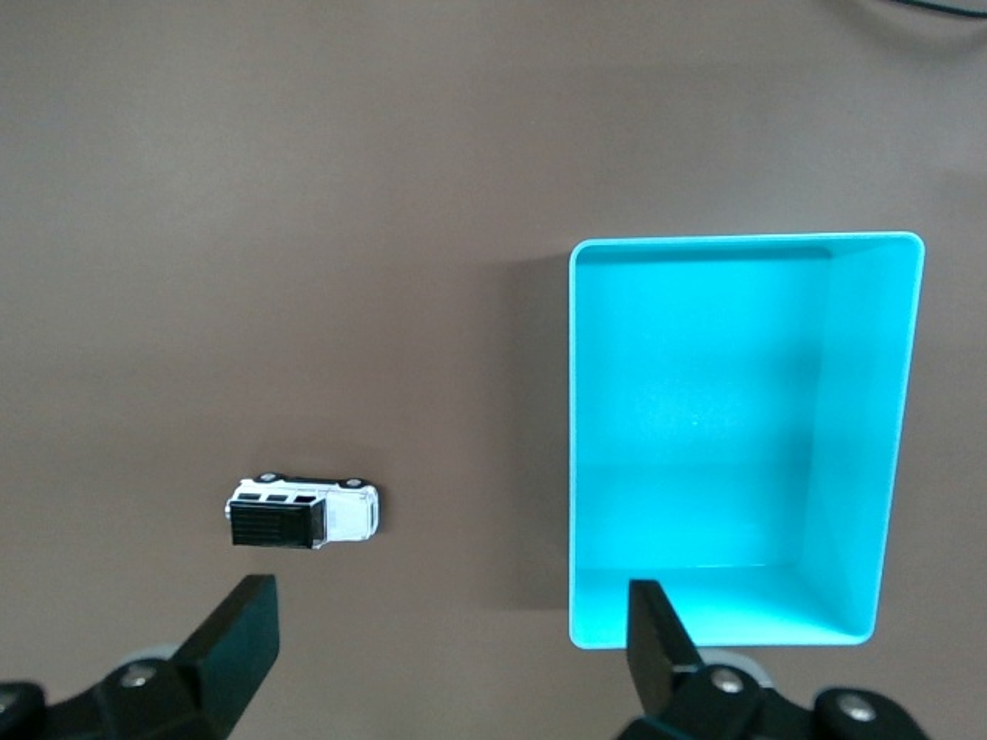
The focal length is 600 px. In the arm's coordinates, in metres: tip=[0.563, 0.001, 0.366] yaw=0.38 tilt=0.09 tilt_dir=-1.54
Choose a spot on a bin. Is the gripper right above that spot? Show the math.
Bin: pixel (741, 447)
Where the gripper would land: (493, 356)
Error right in the picture ≈ 0.223 m
Error up in the picture ≈ -0.086 m
Picture right, in the arm's axes = (cos(yaw), sin(yaw)) = (cos(0.38), sin(0.38)) = (0.929, 0.371)
Picture up, in the arm's axes = (-sin(yaw), cos(yaw)) = (-0.371, 0.929)
Move = error right × picture right + error up × picture up = 0.223 × (0.929, 0.371) + (-0.086) × (-0.371, 0.929) = (0.239, 0.003) m
Target = tip + move = (0.563, 0.001) + (0.239, 0.003) = (0.802, 0.004) m
Distance to move = √(0.239² + 0.003²) = 0.239 m
Lined up (within 0.02 m)? 0.239 ≥ 0.02, so no
